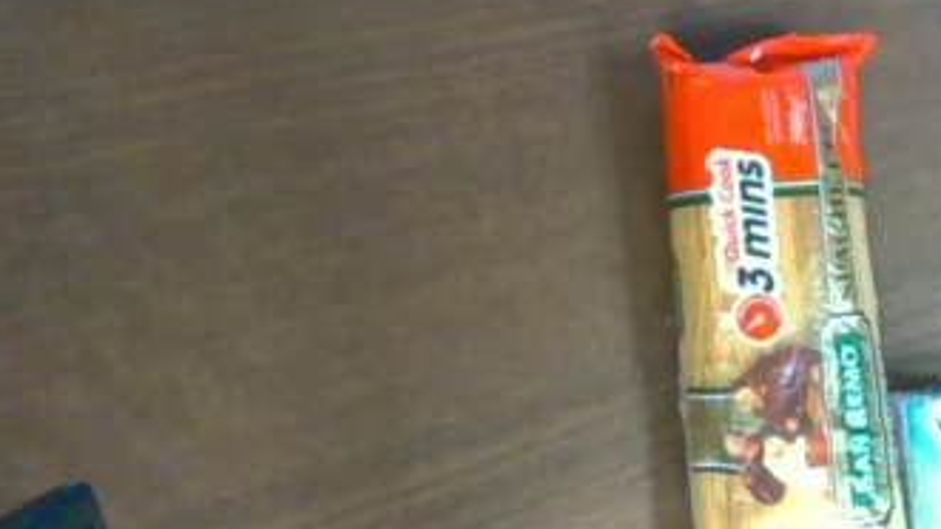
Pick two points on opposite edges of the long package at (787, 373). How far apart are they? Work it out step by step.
Physical span ≈ 7.7 cm
Edge pixels: (683, 383), (878, 366)
Apparent span = √((878 − 683)² + (383 − 366)²) = 196 px
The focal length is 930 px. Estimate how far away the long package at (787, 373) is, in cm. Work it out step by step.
Distance from the camera = focal length × physical span / apparent span = 930 × 7.7 / 196 = 36.5 cm
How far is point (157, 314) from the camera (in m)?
0.349
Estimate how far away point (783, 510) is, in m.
0.348
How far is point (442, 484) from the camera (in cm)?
35.9
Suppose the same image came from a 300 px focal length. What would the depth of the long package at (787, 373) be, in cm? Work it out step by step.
Distance from the camera = focal length × physical span / apparent span = 300 × 7.7 / 196 = 11.8 cm
